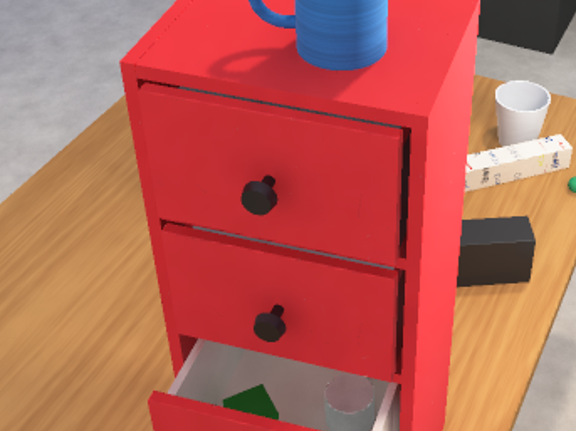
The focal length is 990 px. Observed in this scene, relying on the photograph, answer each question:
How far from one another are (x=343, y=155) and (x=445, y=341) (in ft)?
1.289

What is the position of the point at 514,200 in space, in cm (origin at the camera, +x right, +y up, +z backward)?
(34.9, 2.2, -150.5)

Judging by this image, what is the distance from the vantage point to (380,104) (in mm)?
709

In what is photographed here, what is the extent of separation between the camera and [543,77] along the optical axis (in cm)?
284.4

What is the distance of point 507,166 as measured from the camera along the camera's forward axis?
4.974 ft

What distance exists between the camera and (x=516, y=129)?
5.110ft

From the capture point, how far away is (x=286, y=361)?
108.9 centimetres

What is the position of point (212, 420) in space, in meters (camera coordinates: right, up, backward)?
(-0.063, -0.177, -0.890)

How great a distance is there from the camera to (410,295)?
0.817 meters

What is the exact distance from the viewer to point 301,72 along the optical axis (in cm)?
74.4

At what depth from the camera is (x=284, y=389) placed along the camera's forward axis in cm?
106.0
